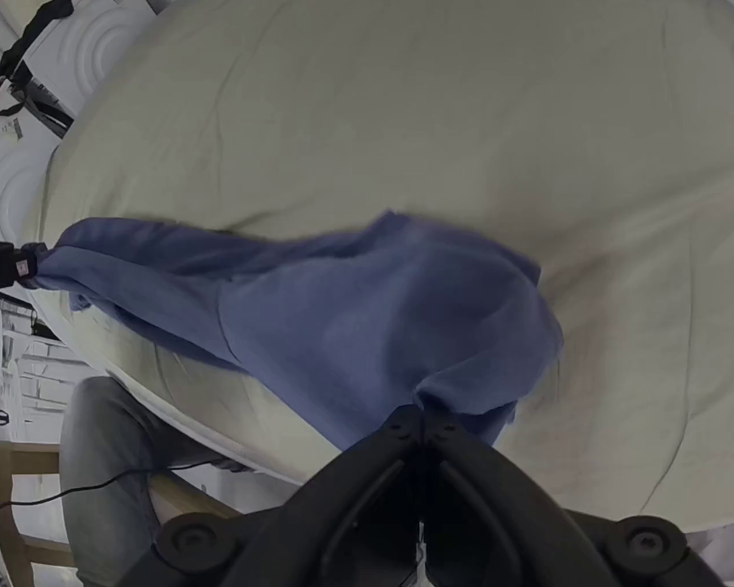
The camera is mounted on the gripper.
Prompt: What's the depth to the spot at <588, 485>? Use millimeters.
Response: roughly 180 mm

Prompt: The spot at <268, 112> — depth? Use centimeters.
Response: roughly 36.2 cm

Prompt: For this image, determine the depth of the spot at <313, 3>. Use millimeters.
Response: roughly 442 mm

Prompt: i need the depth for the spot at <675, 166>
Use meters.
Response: roughly 0.206 m

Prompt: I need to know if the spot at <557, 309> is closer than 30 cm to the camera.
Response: yes

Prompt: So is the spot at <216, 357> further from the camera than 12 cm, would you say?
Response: yes

